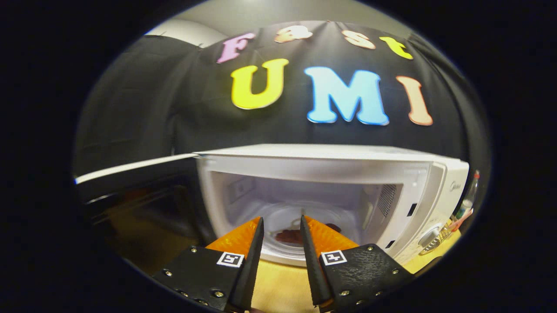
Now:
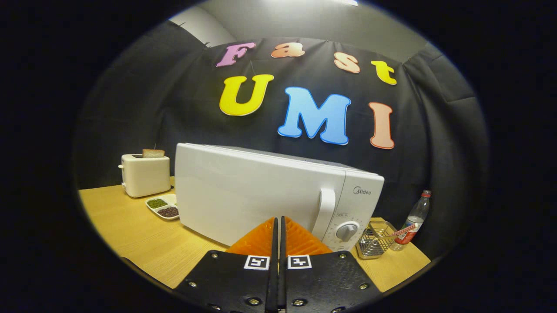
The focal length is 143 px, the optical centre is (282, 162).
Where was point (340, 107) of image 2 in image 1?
[371, 82]
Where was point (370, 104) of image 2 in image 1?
[398, 78]
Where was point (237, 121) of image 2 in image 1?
[257, 114]
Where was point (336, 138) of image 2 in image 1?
[375, 118]
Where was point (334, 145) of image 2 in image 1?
[375, 127]
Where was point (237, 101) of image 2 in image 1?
[253, 92]
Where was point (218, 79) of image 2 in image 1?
[224, 74]
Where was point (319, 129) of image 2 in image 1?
[355, 110]
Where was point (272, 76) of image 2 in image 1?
[286, 60]
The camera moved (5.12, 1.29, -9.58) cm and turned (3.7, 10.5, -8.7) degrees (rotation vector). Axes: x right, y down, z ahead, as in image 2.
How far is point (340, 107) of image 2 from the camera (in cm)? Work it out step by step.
In image 1: (371, 82)
Lens distortion: too large to triangulate
Depth by eye ≈ 60.5 cm
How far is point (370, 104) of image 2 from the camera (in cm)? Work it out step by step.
In image 1: (398, 78)
Lens distortion: too large to triangulate
Depth by eye ≈ 59.2 cm
